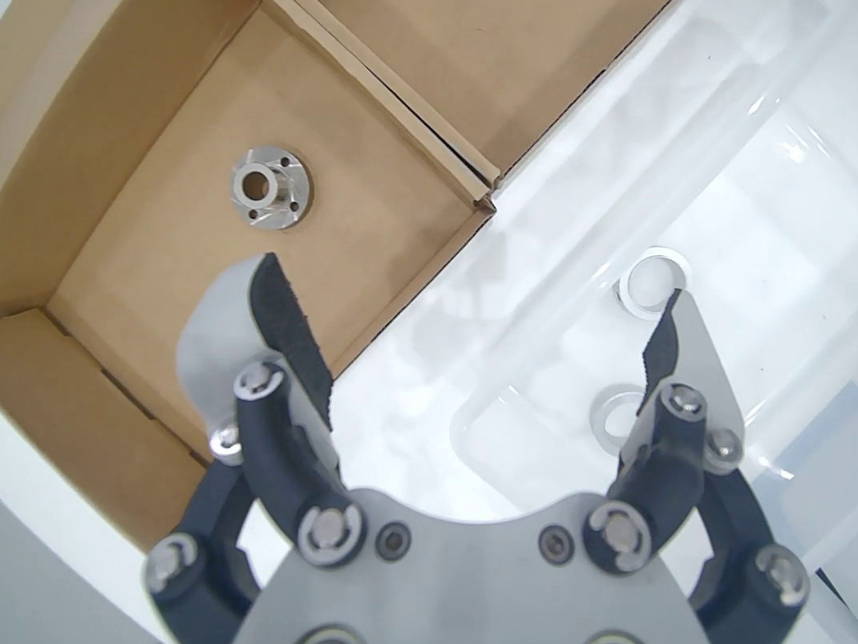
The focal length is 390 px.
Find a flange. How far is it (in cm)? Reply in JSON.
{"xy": [268, 187], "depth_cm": 25.2}
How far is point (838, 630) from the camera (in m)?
0.279
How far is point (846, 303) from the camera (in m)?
0.255
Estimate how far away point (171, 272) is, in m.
0.272
